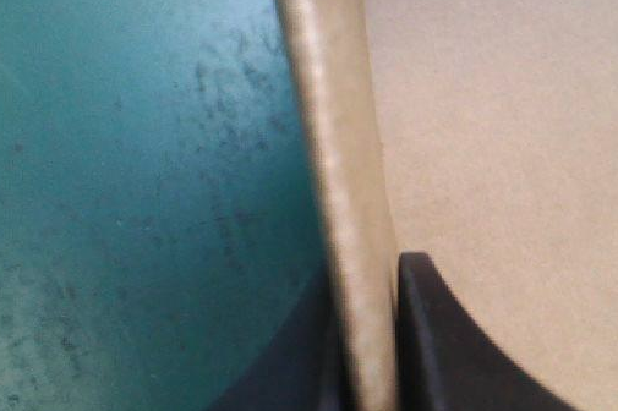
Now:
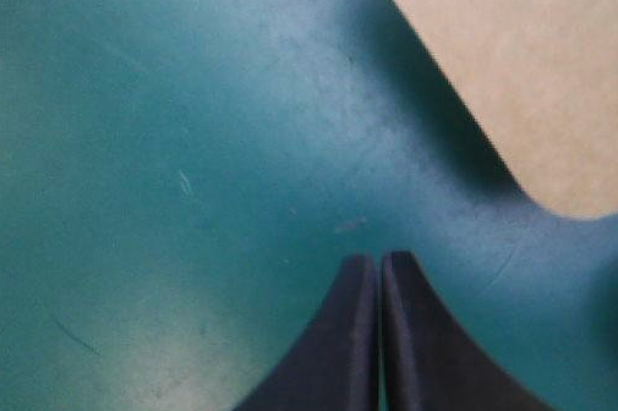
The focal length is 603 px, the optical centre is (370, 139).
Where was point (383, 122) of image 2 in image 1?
out of view
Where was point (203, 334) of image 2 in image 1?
out of view
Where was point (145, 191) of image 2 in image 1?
out of view
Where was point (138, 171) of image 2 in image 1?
out of view
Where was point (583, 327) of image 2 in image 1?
out of view
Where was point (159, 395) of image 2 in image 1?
out of view
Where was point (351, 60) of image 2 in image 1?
out of view
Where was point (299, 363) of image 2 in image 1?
on the gripper
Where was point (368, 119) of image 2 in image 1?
out of view
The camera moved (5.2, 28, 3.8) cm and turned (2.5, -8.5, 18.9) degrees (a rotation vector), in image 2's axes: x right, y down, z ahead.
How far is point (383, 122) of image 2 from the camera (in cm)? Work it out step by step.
Match in image 1: out of view, so can't triangulate
Estimated depth ≈ 17.8 cm
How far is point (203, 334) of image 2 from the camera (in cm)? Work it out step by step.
Match in image 1: out of view, so can't triangulate
Estimated depth ≈ 17.0 cm
